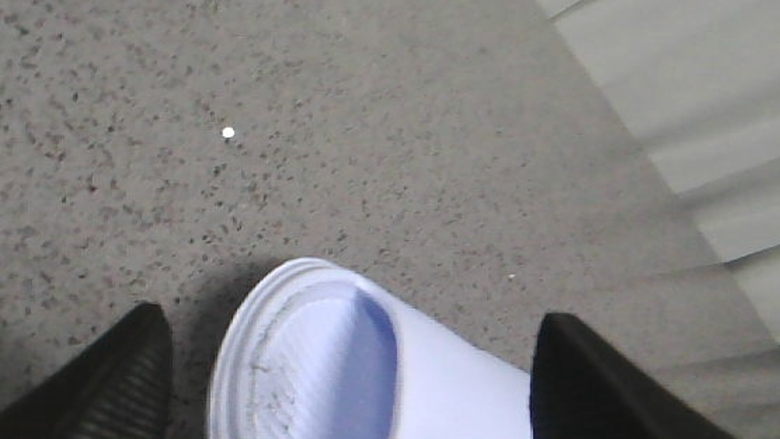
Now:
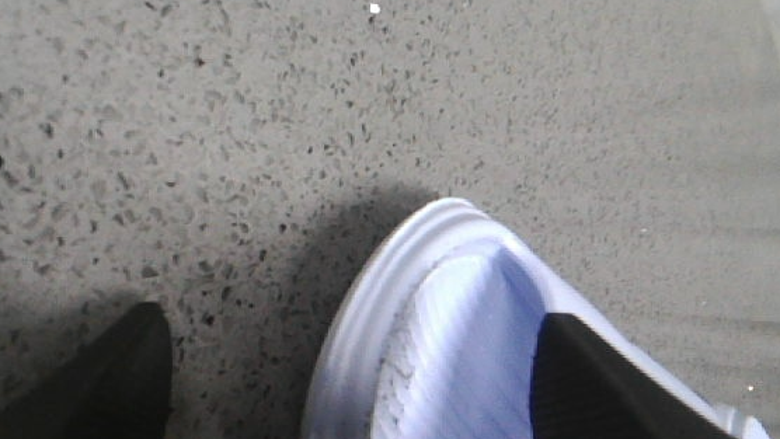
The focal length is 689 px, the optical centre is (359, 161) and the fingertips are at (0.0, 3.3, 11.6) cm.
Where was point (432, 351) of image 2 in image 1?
[312, 376]
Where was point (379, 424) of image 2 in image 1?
[267, 425]
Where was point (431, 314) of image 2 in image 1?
[304, 345]
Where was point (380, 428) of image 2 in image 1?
[270, 429]
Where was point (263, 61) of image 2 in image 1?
[142, 181]
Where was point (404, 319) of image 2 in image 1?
[277, 347]
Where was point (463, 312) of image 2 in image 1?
[336, 344]
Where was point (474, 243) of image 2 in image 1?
[327, 285]
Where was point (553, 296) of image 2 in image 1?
[410, 327]
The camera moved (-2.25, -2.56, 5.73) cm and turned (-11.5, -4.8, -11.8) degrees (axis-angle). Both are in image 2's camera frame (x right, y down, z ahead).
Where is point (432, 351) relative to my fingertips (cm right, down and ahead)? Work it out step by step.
In image 1: (312, 376)
Lens distortion: small
Without the rotation = (312, 376) rotated by (11.5, 4.8, 11.8) degrees = (343, 224)
Parallax in y = 224 - 351 = -127 px
Pixels from centre = 224 - 161 = 63 px
Depth = (focal length * move down - pixels from centre * move ahead) / parallax = (689 * (-2.56) - 63 * 5.73) / (-127) = (-1763.84 - 360.99) / (-127) = -2124.83 / (-127) = 16.7 cm
Right of the camera = (x - centre x) * depth / focal length = (432 - 359) * 16.7 / 689 = 1.8 cm
Down from the camera = (y - centre y) * depth / focal length = (351 - 161) * 16.7 / 689 = 4.6 cm
Offset = (right, down, depth) - fingertips = (1.8, 4.6, 16.7) - (0.0, 3.3, 11.6) = (1.8, 1.3, 5.1) cm
Between the fingers? no
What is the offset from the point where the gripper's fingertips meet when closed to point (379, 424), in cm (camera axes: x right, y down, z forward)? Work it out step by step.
In image 1: (267, 425)
Lens distortion: small
Without the rotation = (267, 425) rotated by (11.5, 4.8, 11.8) degrees = (293, 258)
Parallax in y = 258 - 424 = -166 px
Pixels from centre = 258 - 161 = 97 px
Depth = (focal length * move down - pixels from centre * move ahead) / parallax = (689 * (-2.56) - 97 * 5.73) / (-166) = (-1763.84 - 555.81) / (-166) = -2319.65 / (-166) = 14.0 cm
Right of the camera = (x - centre x) * depth / focal length = (379 - 359) * 14.0 / 689 = 0.4 cm
Down from the camera = (y - centre y) * depth / focal length = (424 - 161) * 14.0 / 689 = 5.3 cm
Offset = (right, down, depth) - fingertips = (0.4, 5.3, 14.0) - (0.0, 3.3, 11.6) = (0.4, 2.0, 2.4) cm
Between the fingers? no
